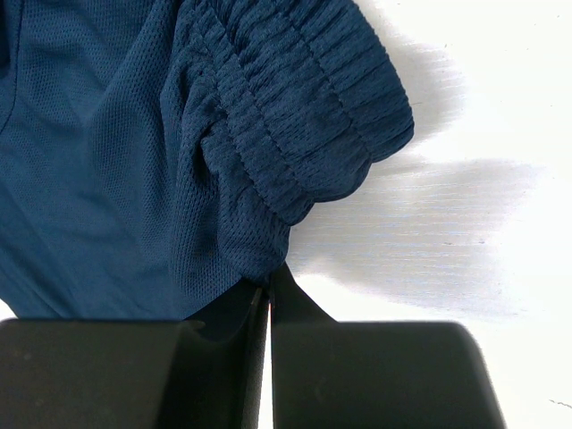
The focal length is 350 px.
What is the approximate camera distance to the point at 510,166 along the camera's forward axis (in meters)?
0.114

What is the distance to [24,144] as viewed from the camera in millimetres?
205

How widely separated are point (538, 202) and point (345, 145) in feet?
0.228

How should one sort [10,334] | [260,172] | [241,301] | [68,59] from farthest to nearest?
[68,59] → [260,172] → [241,301] → [10,334]

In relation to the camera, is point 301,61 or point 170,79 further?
point 170,79

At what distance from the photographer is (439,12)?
0.328 ft

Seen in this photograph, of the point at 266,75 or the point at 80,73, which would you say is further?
the point at 80,73

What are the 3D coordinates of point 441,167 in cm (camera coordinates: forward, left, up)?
(12.4, -5.5, 1.9)

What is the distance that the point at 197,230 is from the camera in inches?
5.39

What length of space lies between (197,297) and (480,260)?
11.7 centimetres

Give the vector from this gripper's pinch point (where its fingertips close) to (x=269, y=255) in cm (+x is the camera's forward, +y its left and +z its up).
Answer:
(-2.6, 0.0, 0.4)

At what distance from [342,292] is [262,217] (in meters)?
0.077

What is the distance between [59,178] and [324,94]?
7.08 inches

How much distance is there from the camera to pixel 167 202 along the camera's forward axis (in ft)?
0.535

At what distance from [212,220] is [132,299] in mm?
127

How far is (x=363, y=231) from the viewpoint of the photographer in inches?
5.97

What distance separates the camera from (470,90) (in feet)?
0.352

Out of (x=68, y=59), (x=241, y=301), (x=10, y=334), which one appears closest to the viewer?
(x=10, y=334)

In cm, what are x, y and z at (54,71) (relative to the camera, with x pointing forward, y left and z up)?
(16.4, 11.0, 7.0)

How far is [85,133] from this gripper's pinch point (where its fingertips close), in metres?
0.108

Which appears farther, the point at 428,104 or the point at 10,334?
the point at 428,104

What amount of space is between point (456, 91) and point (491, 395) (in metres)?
0.103

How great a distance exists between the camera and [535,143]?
4.25 inches

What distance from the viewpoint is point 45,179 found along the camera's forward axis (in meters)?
0.214

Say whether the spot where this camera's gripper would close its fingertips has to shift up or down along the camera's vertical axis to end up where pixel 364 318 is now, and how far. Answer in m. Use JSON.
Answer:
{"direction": "down", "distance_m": 0.034}

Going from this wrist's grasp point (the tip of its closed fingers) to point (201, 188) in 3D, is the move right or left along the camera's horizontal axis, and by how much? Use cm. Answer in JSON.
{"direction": "left", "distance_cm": 2.5}

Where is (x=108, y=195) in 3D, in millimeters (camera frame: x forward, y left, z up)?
(182, 93, 13)
